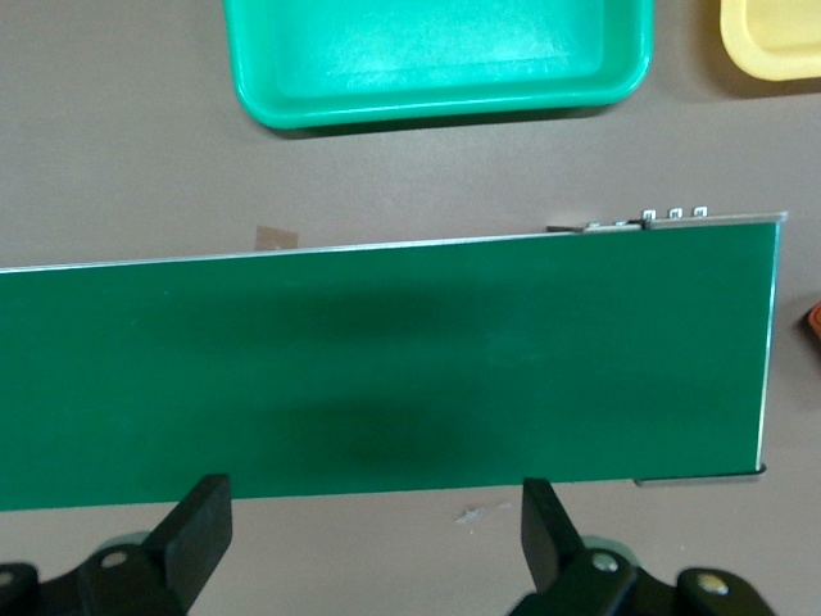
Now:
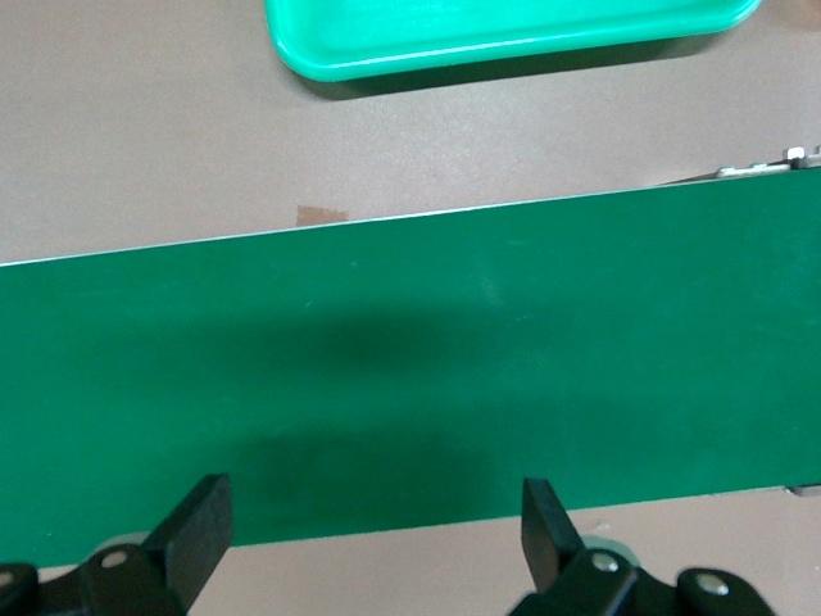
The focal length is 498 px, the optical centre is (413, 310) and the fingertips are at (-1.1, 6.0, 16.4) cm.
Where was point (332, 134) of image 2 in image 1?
[287, 167]
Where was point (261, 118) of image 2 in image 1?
[227, 151]
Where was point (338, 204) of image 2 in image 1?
[290, 226]
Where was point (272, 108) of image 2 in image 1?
[236, 143]
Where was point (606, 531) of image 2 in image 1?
[507, 510]
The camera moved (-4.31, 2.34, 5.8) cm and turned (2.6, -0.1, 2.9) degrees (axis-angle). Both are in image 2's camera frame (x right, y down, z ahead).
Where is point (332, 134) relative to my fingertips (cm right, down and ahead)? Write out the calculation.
Match in image 1: (287, 167)
Lens distortion: small
With the camera's turn undone = (287, 167) rotated by (-2.6, 0.1, -2.9) degrees = (283, 198)
Shift in y = 198 − 134 = 64 px
Pixels from centre = 198 − 310 = -112 px
Depth = (focal length × move down − pixels from centre × move ahead) ÷ shift = (498 × 2.34 − (-112) × 5.8) ÷ 64 = (1165.32 − (-649.6)) ÷ 64 = 1814.92 ÷ 64 = 28.4 cm
Right of the camera = (x − centre x) × depth ÷ focal length = (332 − 413) × 28.4 ÷ 498 = -4.6 cm
Down from the camera = (y − centre y) × depth ÷ focal length = (134 − 310) × 28.4 ÷ 498 = -10.0 cm
From the fingertips = (right, down, depth) − fingertips = (-4.6, -10.0, 28.4) − (-1.1, 6.0, 16.4) = (-3.5, -16.0, 12.0) cm
Is that point where the fingertips would close? no
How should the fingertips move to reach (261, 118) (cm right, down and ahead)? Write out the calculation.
Match in image 1: (227, 151)
Lens distortion: small
With the camera's turn undone = (227, 151) rotated by (-2.6, 0.1, -2.9) degrees = (223, 185)
Shift in y = 185 − 118 = 67 px
Pixels from centre = 185 − 310 = -125 px
Depth = (focal length × move down − pixels from centre × move ahead) ÷ shift = (498 × 2.34 − (-125) × 5.8) ÷ 67 = (1165.32 − (-725)) ÷ 67 = 1890.32 ÷ 67 = 28.2 cm
Right of the camera = (x − centre x) × depth ÷ focal length = (261 − 413) × 28.2 ÷ 498 = -8.6 cm
Down from the camera = (y − centre y) × depth ÷ focal length = (118 − 310) × 28.2 ÷ 498 = -10.9 cm
From the fingertips = (right, down, depth) − fingertips = (-8.6, -10.9, 28.2) − (-1.1, 6.0, 16.4) = (-7.5, -16.9, 11.8) cm
Is that point where the fingertips would close? no
